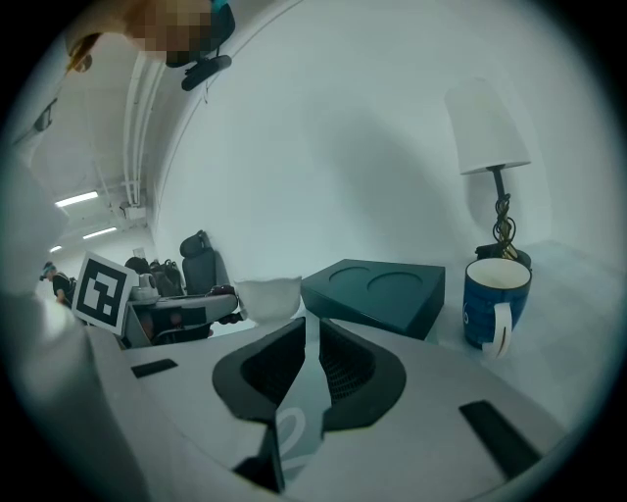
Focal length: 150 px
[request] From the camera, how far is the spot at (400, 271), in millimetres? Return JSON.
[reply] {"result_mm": 221}
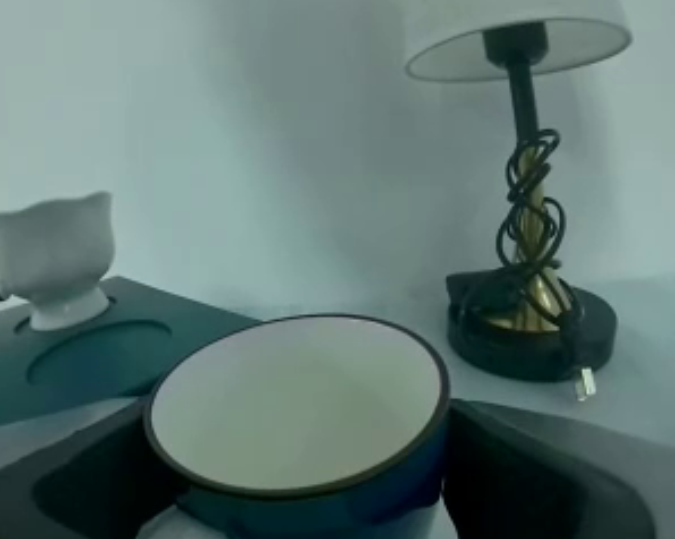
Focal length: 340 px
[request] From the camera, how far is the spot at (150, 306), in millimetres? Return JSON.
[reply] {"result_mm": 210}
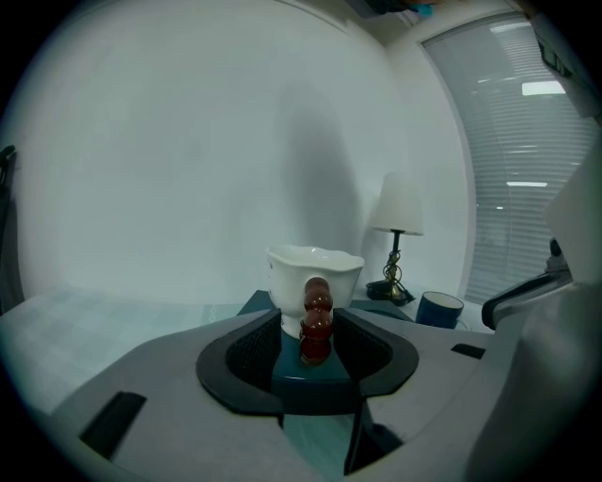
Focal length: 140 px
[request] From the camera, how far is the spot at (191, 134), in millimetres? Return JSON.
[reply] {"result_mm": 202}
